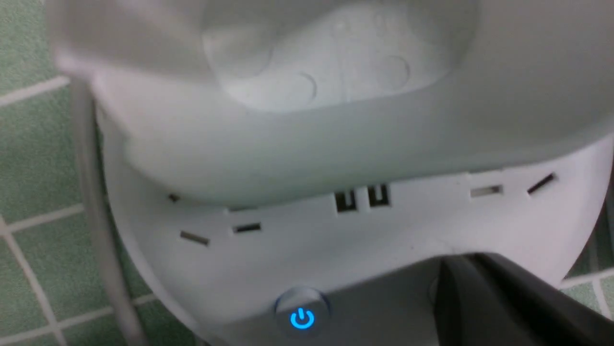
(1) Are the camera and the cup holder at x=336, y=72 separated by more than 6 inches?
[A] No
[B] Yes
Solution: [A]
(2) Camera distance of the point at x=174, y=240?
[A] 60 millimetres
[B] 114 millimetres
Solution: [B]
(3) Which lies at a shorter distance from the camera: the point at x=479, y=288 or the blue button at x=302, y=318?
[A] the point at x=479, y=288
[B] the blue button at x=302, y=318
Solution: [A]
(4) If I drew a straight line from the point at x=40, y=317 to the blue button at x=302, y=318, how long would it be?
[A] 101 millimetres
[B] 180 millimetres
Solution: [A]
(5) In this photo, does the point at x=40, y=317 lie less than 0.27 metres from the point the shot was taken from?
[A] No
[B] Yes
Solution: [B]
